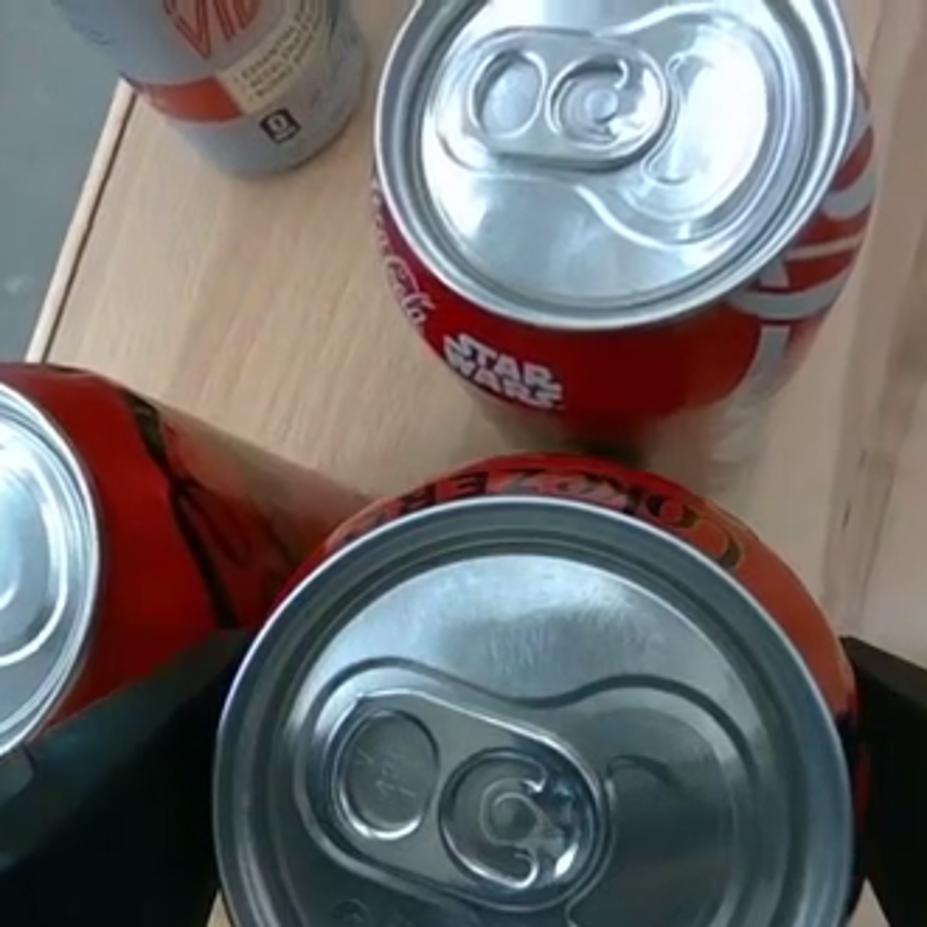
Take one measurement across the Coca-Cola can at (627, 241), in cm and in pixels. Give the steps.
Physical size ~ 5.7 cm
Opposite edges: (383, 241), (860, 241)
Size in the image = 860 - 383 = 477 px
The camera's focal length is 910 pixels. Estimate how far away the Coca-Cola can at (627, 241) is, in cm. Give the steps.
Depth = focal length * physical size / size in the image = 910 * 5.7 / 477 = 10.9 cm
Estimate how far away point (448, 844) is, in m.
0.077
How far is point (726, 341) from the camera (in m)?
0.104
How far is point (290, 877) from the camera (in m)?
0.081
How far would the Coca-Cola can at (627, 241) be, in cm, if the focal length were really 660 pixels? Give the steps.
Depth = focal length * physical size / size in the image = 660 * 5.7 / 477 = 7.9 cm
